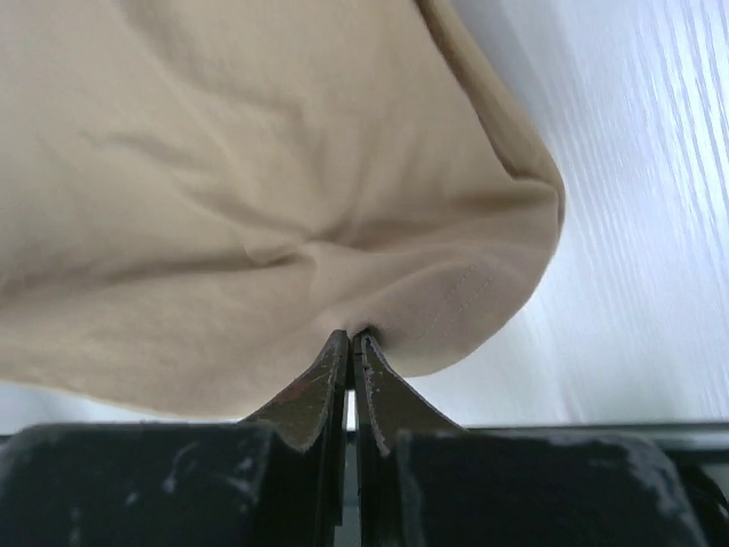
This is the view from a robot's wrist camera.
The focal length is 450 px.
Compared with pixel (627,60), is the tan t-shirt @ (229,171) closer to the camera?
no
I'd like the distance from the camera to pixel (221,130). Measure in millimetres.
Somewhere near 252mm.
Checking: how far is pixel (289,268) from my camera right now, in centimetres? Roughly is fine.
That's 29cm.
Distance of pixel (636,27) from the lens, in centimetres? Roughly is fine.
Estimated at 17cm.
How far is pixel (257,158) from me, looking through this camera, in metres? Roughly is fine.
It's roughly 0.25m from the lens.
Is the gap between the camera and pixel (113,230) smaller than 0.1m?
no
